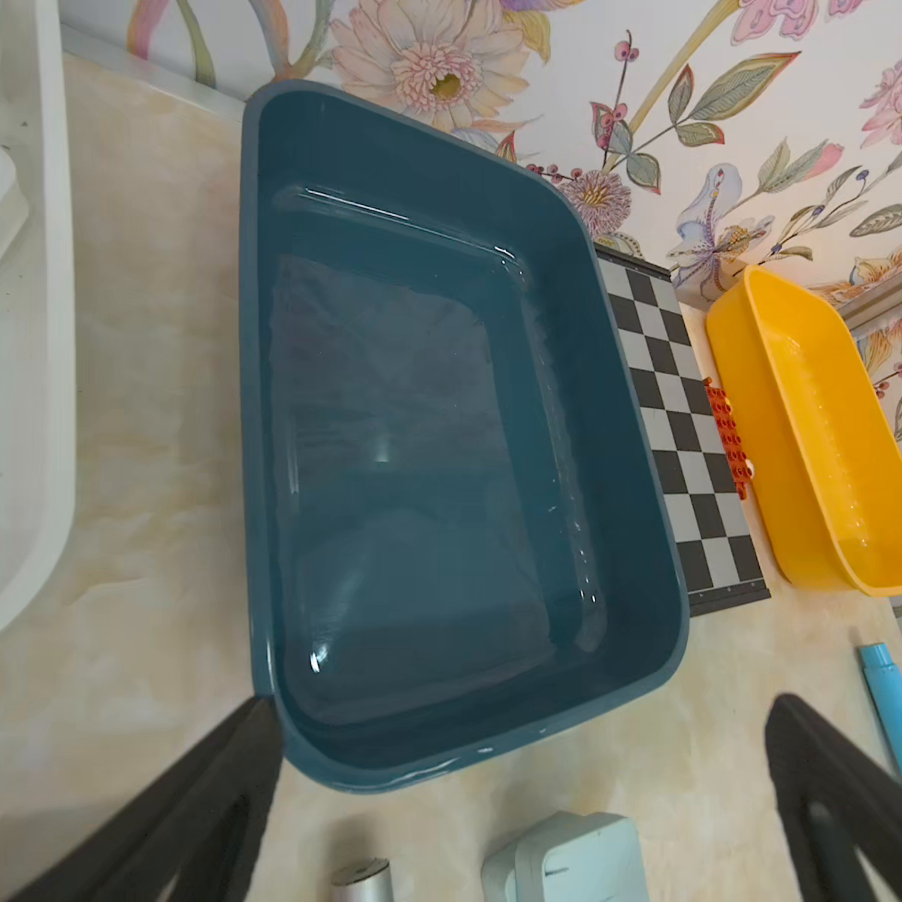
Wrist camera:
The estimate for the length of the dark blue bin is 35.1 cm.
The dark blue bin has a depth from the camera of 30.8 cm.
